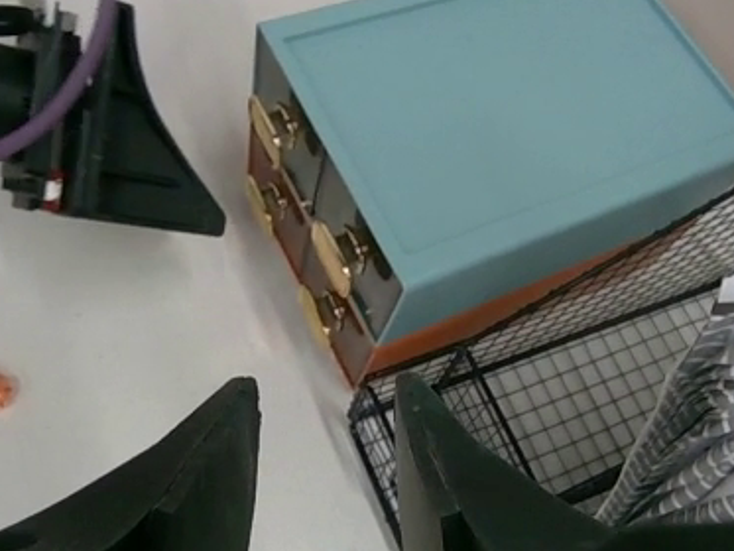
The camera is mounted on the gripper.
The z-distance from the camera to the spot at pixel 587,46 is 16.8 in.
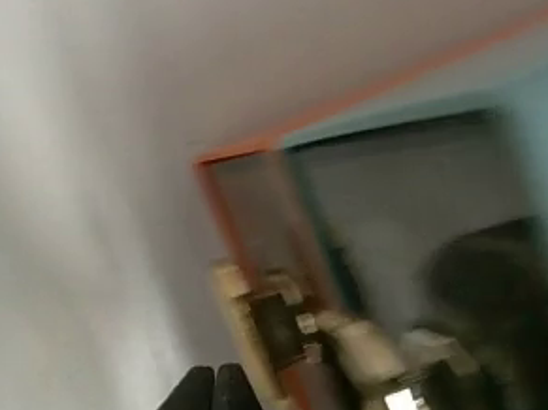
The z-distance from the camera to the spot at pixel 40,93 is 7.6 in.
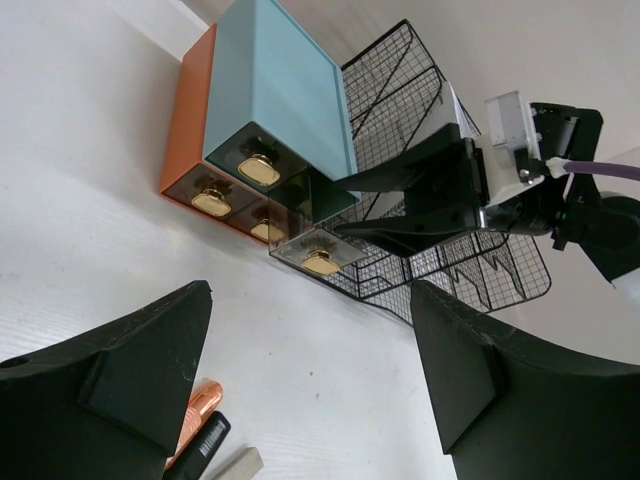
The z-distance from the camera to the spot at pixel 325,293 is 22.5 in.
